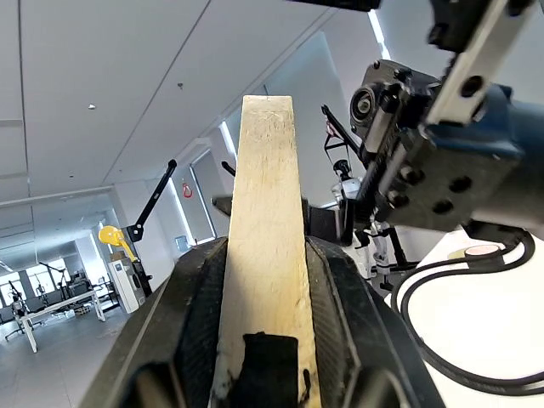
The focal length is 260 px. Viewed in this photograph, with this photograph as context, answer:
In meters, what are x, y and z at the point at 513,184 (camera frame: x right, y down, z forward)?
(0.106, -0.017, 0.113)

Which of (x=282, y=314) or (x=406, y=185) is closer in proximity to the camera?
(x=282, y=314)

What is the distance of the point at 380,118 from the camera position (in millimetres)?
136

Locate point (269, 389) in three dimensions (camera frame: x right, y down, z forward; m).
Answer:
(0.000, 0.042, 0.066)

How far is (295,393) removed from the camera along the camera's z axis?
0.214ft

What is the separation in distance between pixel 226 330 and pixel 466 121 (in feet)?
0.38

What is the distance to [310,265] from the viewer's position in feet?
0.27

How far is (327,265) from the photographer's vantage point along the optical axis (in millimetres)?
67

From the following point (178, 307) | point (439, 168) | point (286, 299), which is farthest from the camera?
point (439, 168)

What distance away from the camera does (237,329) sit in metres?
0.07

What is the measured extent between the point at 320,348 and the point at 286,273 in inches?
1.00

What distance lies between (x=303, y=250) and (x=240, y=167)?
0.05 m

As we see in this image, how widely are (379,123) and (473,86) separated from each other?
4.6 cm

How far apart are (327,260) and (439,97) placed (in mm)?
82

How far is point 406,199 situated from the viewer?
0.386ft

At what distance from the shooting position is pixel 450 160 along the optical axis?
0.10m

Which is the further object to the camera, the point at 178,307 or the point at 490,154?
the point at 490,154

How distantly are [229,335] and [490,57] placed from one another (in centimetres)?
12.4

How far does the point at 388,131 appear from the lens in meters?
0.14

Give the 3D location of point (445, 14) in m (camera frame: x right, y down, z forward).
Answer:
(0.060, -0.071, 0.087)

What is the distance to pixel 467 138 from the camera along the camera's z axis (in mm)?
102

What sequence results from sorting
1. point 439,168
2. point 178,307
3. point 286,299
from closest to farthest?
point 178,307
point 286,299
point 439,168
